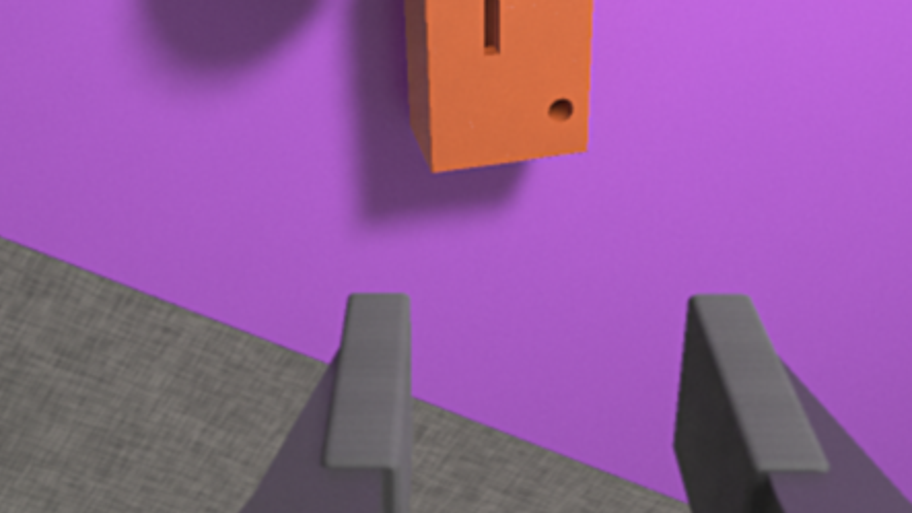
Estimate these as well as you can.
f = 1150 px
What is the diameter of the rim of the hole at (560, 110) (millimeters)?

~9 mm

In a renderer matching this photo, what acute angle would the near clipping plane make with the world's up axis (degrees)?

~55 degrees

